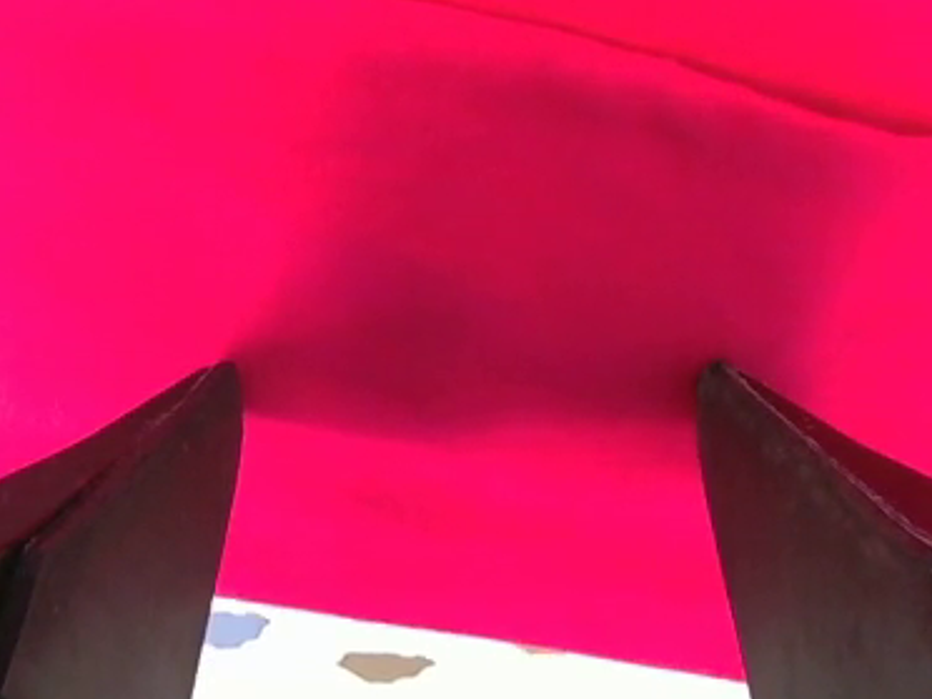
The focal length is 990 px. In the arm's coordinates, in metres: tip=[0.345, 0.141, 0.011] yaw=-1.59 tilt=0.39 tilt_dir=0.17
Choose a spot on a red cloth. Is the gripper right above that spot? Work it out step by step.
Red cloth: pixel (469, 46)
Where the gripper would land: (466, 391)
Gap right in the image ≈ 0.001 m
Gap up in the image ≈ 0.051 m
Image right, in the arm's axes = (cos(yaw), sin(yaw)) = (cos(-1.59), sin(-1.59)) = (-0.019, -1.000)
Image up, in the arm's axes = (-sin(yaw), cos(yaw)) = (1.000, -0.019)
Move = gap right × image right + gap up × image up = 0.001 × (-0.019, -1.000) + 0.051 × (1.000, -0.019) = (0.051, -0.002) m
New position = tip + move = (0.345, 0.141) + (0.051, -0.002) = (0.396, 0.139) m
Length of the move = √(0.051² + (-0.002)²) = 0.051 m
Lined up (within 0.02 m)? 0.051 ≥ 0.02, so no
